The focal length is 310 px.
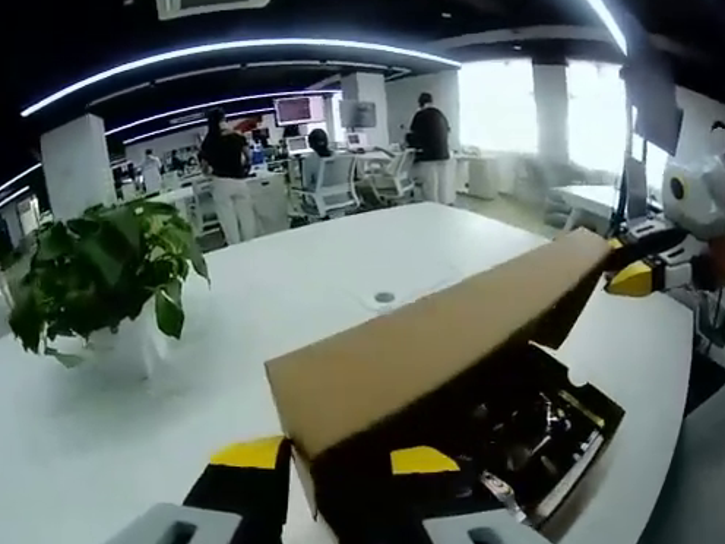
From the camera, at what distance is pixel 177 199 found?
2.619 m

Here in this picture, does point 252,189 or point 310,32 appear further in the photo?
point 310,32

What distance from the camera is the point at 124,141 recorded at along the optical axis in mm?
4479

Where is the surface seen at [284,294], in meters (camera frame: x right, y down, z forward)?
(-0.166, 0.048, 0.640)

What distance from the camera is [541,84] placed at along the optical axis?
3380mm

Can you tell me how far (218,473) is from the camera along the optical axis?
6.8 centimetres

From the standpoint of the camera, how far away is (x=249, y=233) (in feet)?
8.901

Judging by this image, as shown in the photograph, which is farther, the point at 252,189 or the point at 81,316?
the point at 252,189

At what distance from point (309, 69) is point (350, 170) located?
360.3 centimetres

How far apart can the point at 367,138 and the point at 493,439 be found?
3.944m

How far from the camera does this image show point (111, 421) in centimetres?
30.8

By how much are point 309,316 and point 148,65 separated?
4496 mm

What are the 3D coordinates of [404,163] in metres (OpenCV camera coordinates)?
(0.451, -1.150, 3.097)

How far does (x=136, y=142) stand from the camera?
15.345 ft

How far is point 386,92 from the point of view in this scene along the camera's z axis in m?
5.730

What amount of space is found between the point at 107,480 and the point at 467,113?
222.84 inches

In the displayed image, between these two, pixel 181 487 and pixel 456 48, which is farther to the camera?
pixel 456 48

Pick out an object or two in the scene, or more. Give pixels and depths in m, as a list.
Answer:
- white pot [129, 350]: 0.364 m
- brown cardboard shoe box [521, 421]: 0.248 m
